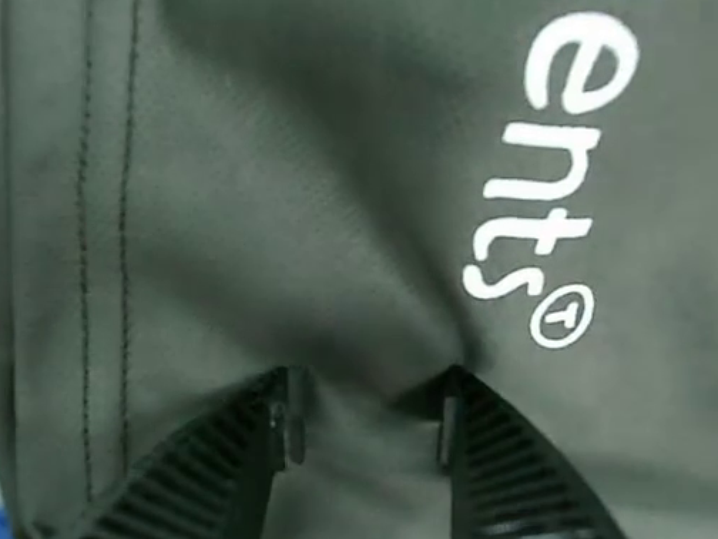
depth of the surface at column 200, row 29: 0.100m
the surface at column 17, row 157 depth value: 0.103m
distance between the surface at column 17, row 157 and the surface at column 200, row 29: 0.036m
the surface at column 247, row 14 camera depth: 0.099m
